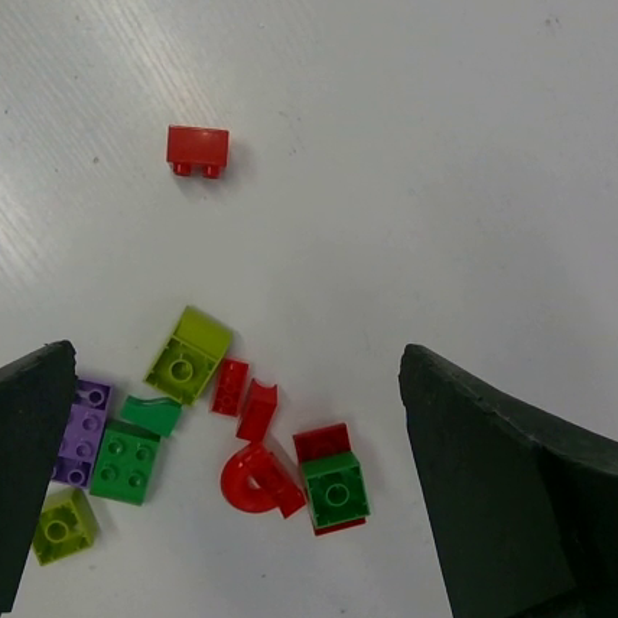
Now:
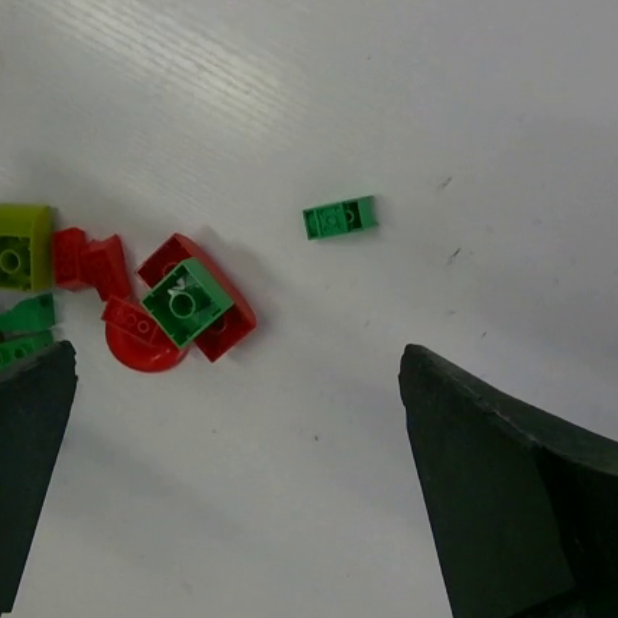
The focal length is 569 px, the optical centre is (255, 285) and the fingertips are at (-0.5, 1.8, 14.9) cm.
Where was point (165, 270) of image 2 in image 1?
[320, 450]
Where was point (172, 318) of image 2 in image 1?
[324, 502]
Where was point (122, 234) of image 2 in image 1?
[282, 387]
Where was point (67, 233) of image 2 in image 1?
[237, 364]
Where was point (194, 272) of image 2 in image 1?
[352, 468]
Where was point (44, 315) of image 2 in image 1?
[171, 420]
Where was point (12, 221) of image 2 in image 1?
[198, 332]
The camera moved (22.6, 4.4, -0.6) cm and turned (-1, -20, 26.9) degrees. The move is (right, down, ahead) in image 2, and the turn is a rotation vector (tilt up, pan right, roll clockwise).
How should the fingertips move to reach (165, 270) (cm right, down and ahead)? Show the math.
In image 1: (320, 450)
Lens distortion: small
Without the rotation = (320, 450) rotated by (1, 20, -26.9) degrees = (609, 357)
Parallax in x = 609 - 165 = 444 px
Pixels from centre = 609 - 255 = 354 px
Depth = (focal length * move right - pixels from centre * move ahead) / parallax = (569 * 22.6 - 354 * (-0.6)) / 444 = (12859.4 - (-212.4)) / 444 = 13071.8 / 444 = 29.4 cm
Right of the camera = (x - centre x) * depth / focal length = (165 - 255) * 29.4 / 569 = -4.7 cm
Down from the camera = (y - centre y) * depth / focal length = (270 - 285) * 29.4 / 569 = -0.8 cm
Offset = (right, down, depth) - fingertips = (-4.7, -0.8, 29.4) - (-0.5, 1.8, 14.9) = (-4.2, -2.6, 14.5) cm
Is that point where the fingertips would close? no
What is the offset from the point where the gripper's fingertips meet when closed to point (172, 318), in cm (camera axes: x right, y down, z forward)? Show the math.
In image 1: (324, 502)
Lens distortion: small
Without the rotation = (324, 502) rotated by (1, 20, -26.9) degrees = (643, 409)
Parallax in x = 643 - 172 = 471 px
Pixels from centre = 643 - 255 = 388 px
Depth = (focal length * move right - pixels from centre * move ahead) / parallax = (569 * 22.6 - 388 * (-0.6)) / 471 = (12859.4 - (-232.8)) / 471 = 13092.2 / 471 = 27.8 cm
Right of the camera = (x - centre x) * depth / focal length = (172 - 255) * 27.8 / 569 = -4.1 cm
Down from the camera = (y - centre y) * depth / focal length = (318 - 285) * 27.8 / 569 = 1.6 cm
Offset = (right, down, depth) - fingertips = (-4.1, 1.6, 27.8) - (-0.5, 1.8, 14.9) = (-3.6, -0.2, 12.9) cm
Is that point where the fingertips would close? no
